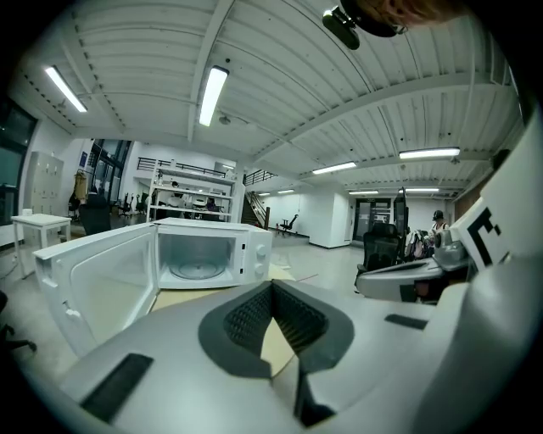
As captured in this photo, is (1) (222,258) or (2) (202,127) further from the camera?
(2) (202,127)

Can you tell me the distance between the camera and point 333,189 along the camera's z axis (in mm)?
4824

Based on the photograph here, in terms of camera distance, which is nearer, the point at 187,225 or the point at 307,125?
the point at 187,225

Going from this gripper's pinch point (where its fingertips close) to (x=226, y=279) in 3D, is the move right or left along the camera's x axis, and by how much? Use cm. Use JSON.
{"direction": "left", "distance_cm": 18.9}

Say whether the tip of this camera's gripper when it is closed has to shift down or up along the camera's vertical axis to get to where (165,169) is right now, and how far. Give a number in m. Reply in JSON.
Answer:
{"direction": "up", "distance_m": 1.081}

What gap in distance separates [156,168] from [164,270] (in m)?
2.88

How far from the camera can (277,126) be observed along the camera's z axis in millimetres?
2311

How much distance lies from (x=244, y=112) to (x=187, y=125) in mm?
1423

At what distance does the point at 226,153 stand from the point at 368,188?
5.33 metres

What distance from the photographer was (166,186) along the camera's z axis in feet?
7.69

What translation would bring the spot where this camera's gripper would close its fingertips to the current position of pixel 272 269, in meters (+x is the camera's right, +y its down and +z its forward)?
(0.001, 0.264, 0.624)

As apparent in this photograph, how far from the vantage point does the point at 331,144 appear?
263.5cm

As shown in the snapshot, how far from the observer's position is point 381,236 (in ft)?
4.40

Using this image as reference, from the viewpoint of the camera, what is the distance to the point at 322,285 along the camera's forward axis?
2040 mm

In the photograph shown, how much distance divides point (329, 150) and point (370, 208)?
3816 millimetres

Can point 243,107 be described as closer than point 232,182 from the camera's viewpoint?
Yes

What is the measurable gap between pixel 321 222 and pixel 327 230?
40.6cm

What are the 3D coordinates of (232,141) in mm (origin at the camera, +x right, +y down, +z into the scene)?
(-1031, -1985, 2998)

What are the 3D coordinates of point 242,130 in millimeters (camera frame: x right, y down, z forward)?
(-653, -1946, 2516)

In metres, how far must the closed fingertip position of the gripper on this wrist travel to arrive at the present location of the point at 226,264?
0.56

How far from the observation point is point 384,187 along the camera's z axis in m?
3.89

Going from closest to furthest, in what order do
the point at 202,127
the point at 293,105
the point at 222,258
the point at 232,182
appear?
the point at 222,258 → the point at 293,105 → the point at 202,127 → the point at 232,182

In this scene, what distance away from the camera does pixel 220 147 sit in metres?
3.21

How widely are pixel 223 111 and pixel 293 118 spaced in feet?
4.29

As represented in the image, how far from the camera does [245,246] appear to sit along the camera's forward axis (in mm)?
489

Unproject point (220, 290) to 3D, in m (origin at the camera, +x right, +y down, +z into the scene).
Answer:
(-0.205, 0.294, 0.452)

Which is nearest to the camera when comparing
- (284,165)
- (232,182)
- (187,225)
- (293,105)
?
(187,225)
